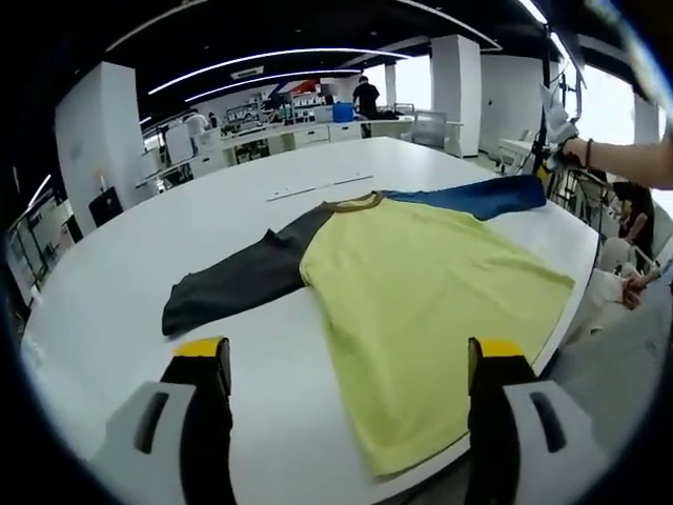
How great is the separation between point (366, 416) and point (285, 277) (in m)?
0.200

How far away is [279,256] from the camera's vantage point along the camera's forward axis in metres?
0.325

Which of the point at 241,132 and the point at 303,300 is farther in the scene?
the point at 241,132

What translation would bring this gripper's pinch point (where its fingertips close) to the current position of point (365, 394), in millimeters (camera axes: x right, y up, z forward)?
(19, -76, 36)

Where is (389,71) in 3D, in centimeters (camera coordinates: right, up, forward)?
(129.0, 524.6, 498.8)

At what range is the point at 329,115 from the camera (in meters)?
2.548

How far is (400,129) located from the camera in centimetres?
304.0

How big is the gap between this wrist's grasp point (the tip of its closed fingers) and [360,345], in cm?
9.0

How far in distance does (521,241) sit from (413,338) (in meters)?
0.295

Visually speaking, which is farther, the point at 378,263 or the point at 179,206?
the point at 179,206

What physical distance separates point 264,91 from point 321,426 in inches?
294.64

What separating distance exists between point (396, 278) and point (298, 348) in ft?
0.478

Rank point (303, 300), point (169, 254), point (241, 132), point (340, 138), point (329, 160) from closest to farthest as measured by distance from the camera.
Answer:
point (303, 300)
point (169, 254)
point (329, 160)
point (340, 138)
point (241, 132)

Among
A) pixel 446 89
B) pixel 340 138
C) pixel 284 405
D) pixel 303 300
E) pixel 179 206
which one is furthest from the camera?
pixel 446 89

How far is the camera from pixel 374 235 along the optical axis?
1.145 ft

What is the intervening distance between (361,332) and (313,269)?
11.2 cm

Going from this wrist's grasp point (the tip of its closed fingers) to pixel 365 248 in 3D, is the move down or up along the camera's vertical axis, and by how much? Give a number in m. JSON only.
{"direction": "up", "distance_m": 0.048}

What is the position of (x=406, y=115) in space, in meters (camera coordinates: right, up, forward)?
(1.207, 2.647, 3.780)

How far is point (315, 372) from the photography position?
18.2cm

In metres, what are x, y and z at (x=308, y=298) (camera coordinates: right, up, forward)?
(-0.045, -0.062, 0.260)

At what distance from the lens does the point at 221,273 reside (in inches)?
11.64

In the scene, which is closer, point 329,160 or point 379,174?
point 379,174

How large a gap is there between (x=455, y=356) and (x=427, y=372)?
3.5cm

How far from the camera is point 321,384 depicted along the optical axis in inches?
6.78

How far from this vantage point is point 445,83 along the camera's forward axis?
131.52 inches

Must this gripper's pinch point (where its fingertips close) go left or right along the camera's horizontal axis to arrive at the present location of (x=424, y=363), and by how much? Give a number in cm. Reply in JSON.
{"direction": "right", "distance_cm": 7.5}

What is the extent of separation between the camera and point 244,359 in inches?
7.58
